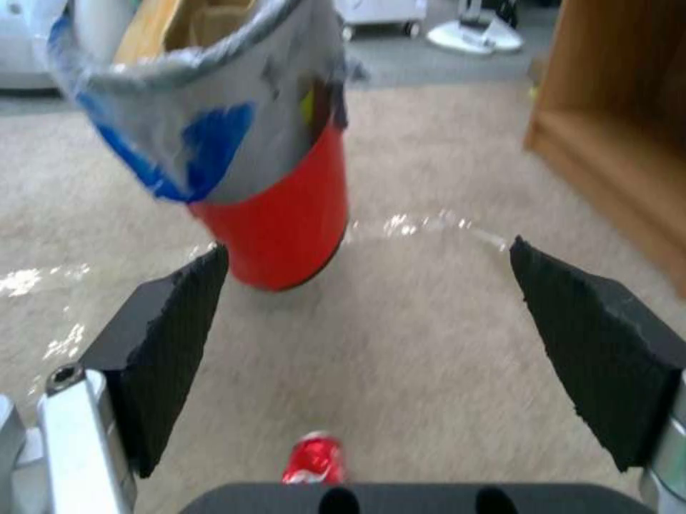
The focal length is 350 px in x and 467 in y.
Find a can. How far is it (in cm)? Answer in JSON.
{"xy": [314, 457], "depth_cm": 32.4}
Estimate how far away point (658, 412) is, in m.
0.073
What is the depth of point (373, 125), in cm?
87.5
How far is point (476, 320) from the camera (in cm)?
49.2
